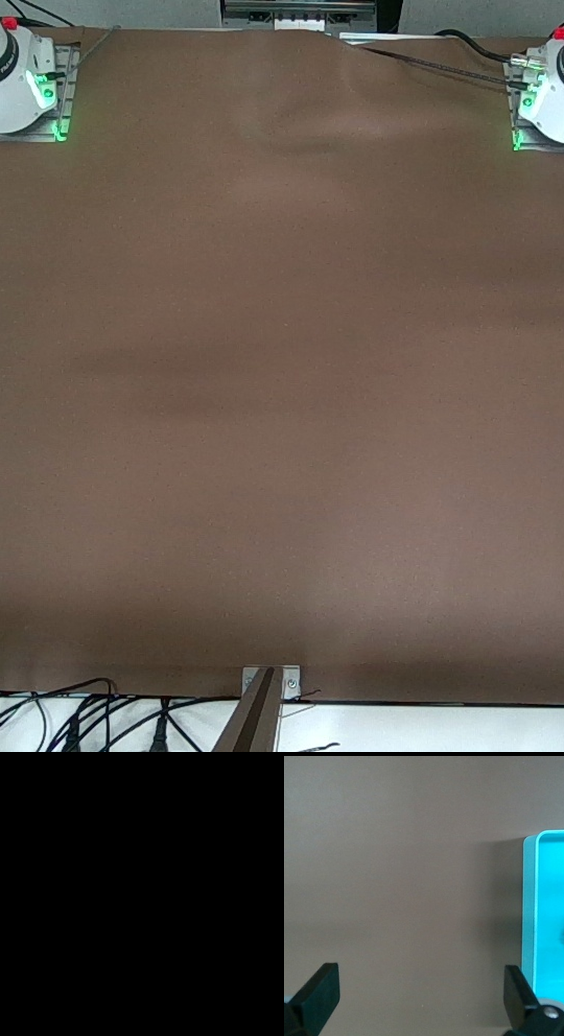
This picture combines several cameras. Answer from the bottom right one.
Depth-wise, along the approach, the bin @ (529, 911) lies in front of the fingers by 9.3 inches.
Relative to the jaws, the side-to-side position of the bin @ (529, 911) is 5.4 inches right.
